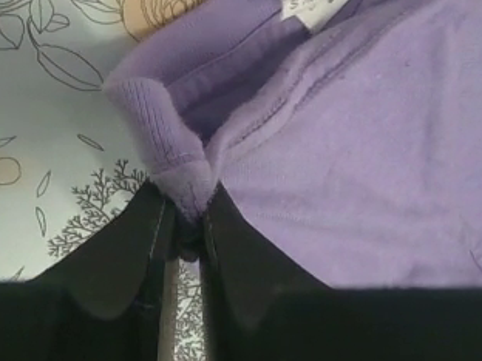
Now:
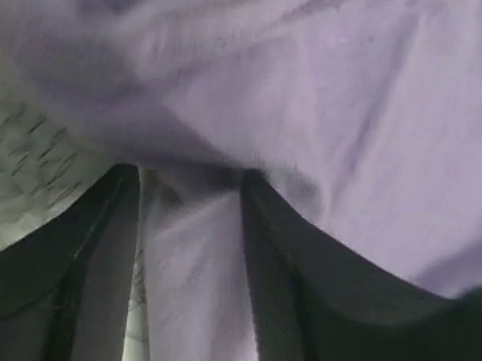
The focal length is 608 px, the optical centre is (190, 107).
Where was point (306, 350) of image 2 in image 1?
on the gripper
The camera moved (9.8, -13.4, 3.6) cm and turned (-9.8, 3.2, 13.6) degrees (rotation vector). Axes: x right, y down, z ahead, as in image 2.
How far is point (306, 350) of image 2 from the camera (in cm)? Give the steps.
In image 1: it moves with the camera, so can't triangulate
Depth ≈ 7.5 cm
